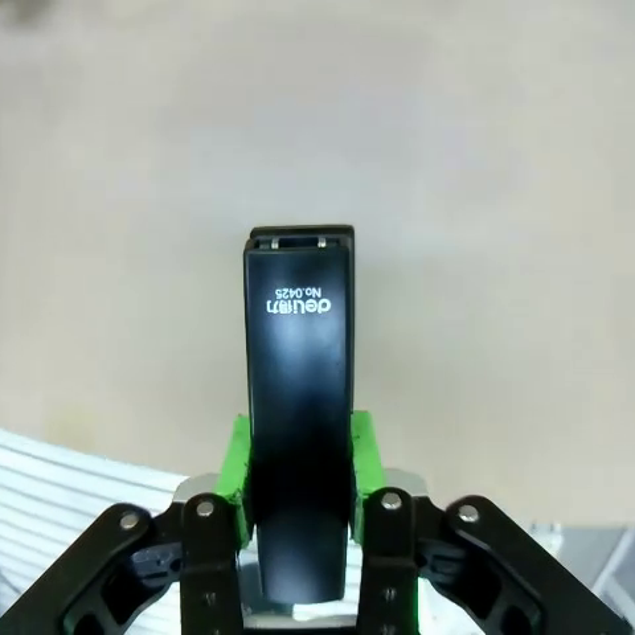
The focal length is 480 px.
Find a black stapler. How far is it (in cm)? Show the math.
Pixel: (300, 349)
Opposite edges: (250, 415), (351, 414)
Span in the image = sqrt((351 - 250)^2 + (415 - 414)^2) = 101 px
Actual span: about 2.7 cm
Depth = focal length * actual span / span in the image = 480 * 2.7 / 101 = 12.8 cm
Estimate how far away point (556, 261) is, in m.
0.305
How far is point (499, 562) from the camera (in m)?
0.083
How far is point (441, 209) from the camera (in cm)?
30.3
